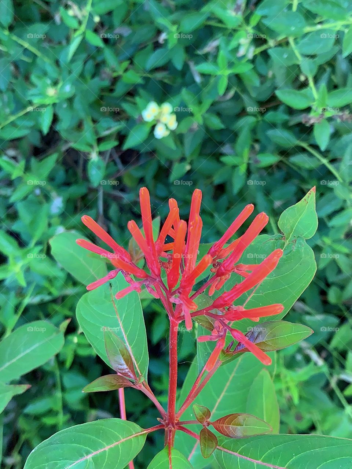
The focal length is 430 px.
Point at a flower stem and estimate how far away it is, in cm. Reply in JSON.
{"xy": [172, 380], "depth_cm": 16.0}
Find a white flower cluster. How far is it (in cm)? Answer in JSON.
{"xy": [161, 118], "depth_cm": 26.1}
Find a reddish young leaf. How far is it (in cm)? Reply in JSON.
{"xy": [241, 425], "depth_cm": 15.9}
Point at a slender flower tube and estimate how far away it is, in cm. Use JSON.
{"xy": [249, 280], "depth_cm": 13.1}
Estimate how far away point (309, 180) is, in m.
0.276
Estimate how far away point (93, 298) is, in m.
0.203
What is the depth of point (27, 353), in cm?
24.8
